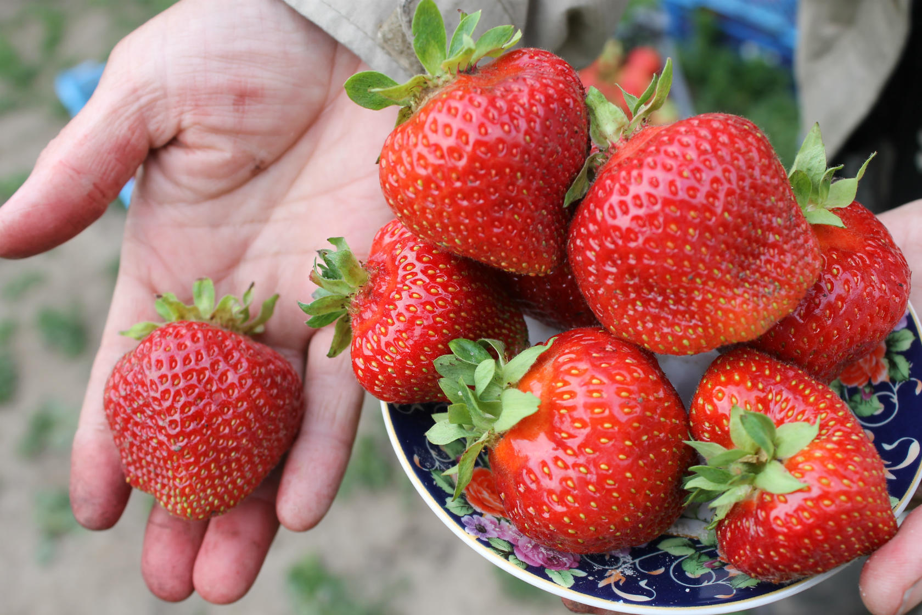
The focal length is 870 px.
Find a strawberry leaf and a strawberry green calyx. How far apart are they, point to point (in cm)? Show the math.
Strawberry leaf: pixel (467, 465), depth ~ 21.9 cm
Strawberry green calyx: pixel (481, 398), depth ~ 21.9 cm
Gap across the image ~ 1.7 cm
Depth gap = 21.9 - 21.9 = 0.0 cm
Distance = sqrt(gap across the image**2 + depth gap**2) = sqrt(1.7**2 + 0.0**2) = 1.7 cm
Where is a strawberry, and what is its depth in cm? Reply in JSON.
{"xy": [686, 230], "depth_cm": 20.2}
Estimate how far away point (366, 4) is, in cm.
30.2
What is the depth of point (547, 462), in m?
0.211
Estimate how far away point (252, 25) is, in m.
0.309
